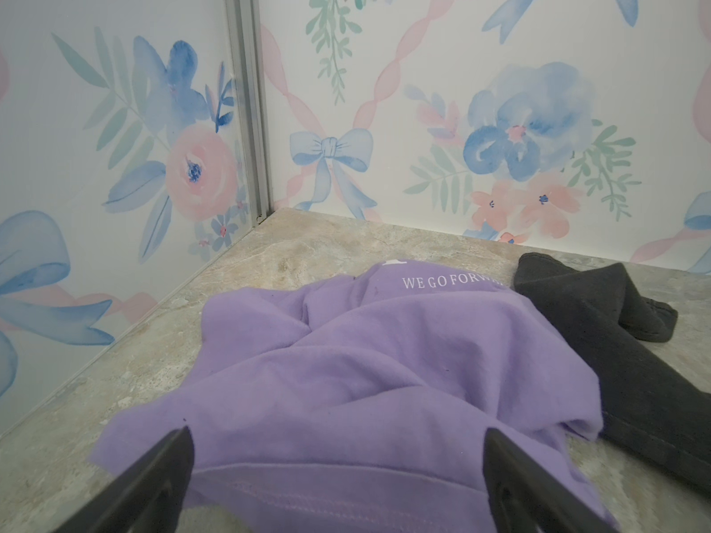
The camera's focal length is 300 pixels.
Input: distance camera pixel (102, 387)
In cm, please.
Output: Approx. 21.4 centimeters.
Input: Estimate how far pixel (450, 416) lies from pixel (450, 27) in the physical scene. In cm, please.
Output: Approx. 43.4 centimeters.
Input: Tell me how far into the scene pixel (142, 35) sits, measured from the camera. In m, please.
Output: Approx. 0.293 meters.
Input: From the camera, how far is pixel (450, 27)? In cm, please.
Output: Approx. 39.2 centimeters.
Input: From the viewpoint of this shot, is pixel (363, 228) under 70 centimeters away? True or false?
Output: True.
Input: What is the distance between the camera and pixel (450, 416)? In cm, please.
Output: Approx. 14.1 centimeters.
